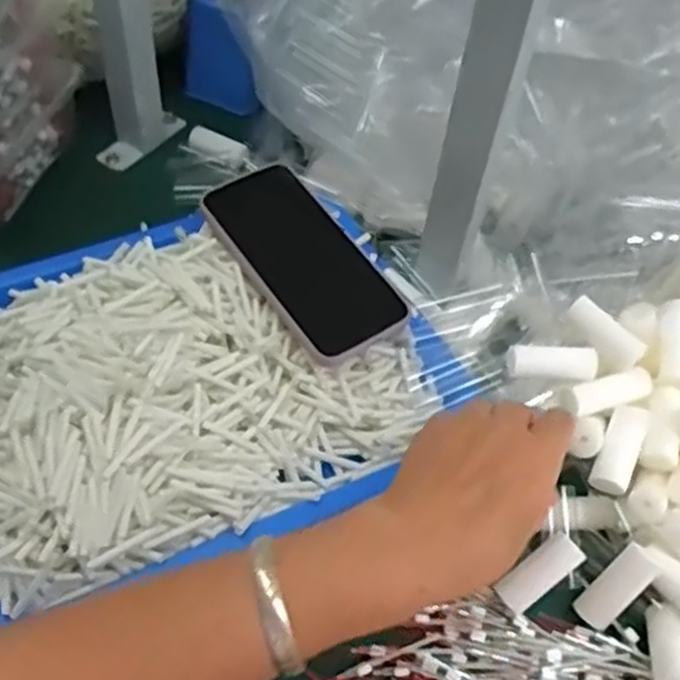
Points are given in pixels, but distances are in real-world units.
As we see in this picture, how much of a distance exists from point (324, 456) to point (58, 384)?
164 millimetres

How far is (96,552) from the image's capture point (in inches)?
14.68

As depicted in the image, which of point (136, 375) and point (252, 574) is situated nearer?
point (252, 574)

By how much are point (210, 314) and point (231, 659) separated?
23.8 centimetres

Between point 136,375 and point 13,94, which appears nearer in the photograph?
point 136,375

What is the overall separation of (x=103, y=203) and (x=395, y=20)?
0.899 feet

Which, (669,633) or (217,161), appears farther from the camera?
(217,161)

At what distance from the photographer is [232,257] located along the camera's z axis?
19.88 inches

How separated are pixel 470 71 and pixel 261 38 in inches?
7.92

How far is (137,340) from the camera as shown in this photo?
1.467 ft

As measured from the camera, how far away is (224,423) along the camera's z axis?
452mm

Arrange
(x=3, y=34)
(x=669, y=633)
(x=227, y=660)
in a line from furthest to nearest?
(x=3, y=34) → (x=669, y=633) → (x=227, y=660)

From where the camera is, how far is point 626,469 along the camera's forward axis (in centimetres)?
41.9

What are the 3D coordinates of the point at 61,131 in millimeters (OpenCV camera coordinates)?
(-229, -170, 607)

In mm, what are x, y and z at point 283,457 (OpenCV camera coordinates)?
(-35, 72, 439)

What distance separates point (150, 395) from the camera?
430 mm

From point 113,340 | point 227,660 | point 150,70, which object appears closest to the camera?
point 227,660

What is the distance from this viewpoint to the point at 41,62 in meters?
0.575

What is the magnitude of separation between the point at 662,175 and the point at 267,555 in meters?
0.428

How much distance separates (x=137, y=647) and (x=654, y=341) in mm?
343

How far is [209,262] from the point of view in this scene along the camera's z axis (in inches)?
19.50

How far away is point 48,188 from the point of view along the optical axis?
0.596m

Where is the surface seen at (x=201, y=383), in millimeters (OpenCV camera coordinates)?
(-87, 28, 457)
